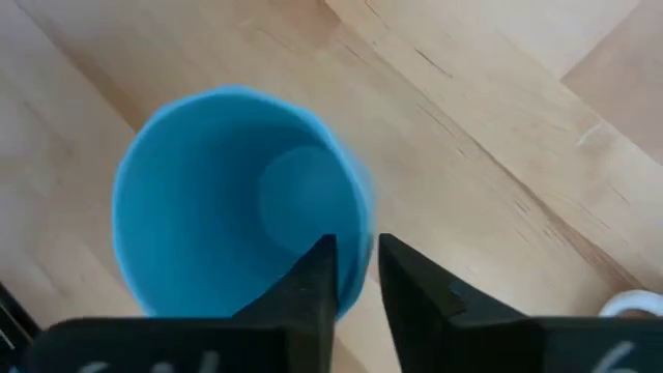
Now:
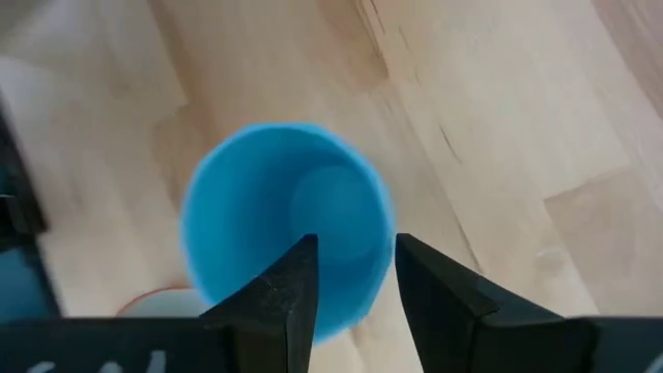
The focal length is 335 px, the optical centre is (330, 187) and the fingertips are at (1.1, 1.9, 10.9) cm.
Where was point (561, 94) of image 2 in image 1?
out of view
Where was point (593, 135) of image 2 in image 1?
out of view
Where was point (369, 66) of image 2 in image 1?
[318, 19]
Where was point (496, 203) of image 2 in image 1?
[509, 104]
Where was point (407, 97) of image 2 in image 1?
[367, 33]
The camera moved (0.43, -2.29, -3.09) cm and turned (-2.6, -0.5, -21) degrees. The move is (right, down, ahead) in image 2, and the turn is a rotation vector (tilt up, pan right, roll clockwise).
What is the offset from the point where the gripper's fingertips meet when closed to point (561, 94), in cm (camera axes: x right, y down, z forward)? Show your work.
Same point in image 1: out of view, so can't triangulate
Estimated depth: about 18.9 cm
Right of the camera: about 13.3 cm
Down from the camera: about -5.3 cm
Offset = (right, down, depth) - fingertips = (13.3, -5.3, 18.9) - (1.1, 1.9, 10.9) = (12.2, -7.2, 8.0) cm
Between the fingers? no
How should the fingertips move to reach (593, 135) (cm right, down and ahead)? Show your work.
Same point in image 1: out of view, so can't triangulate
Estimated depth: about 18.5 cm
Right of the camera: about 14.7 cm
Down from the camera: about -2.9 cm
Offset = (right, down, depth) - fingertips = (14.7, -2.9, 18.5) - (1.1, 1.9, 10.9) = (13.6, -4.8, 7.6) cm
Between the fingers? no
